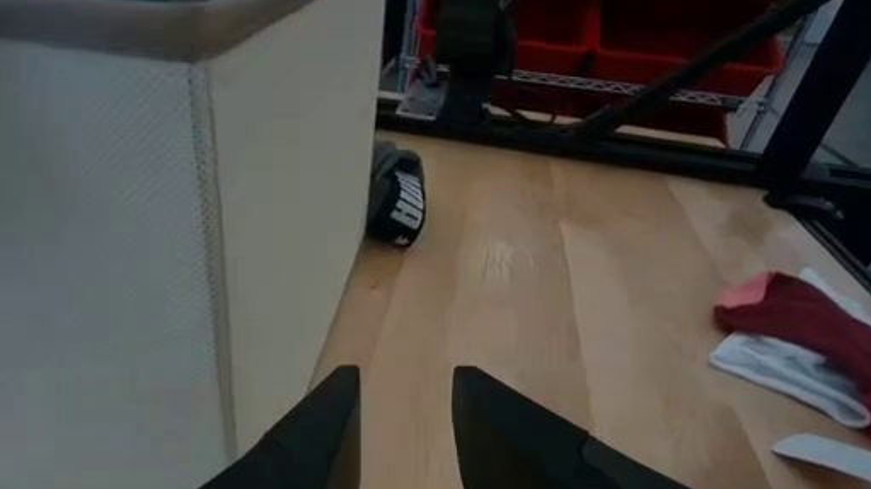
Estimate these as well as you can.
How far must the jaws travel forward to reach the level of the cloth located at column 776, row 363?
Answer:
Around 8.3 in to go.
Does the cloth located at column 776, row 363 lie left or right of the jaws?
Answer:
Right, that's it.
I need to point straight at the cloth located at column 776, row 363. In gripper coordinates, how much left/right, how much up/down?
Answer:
Move 9.8 in to the right and 3.9 in down.
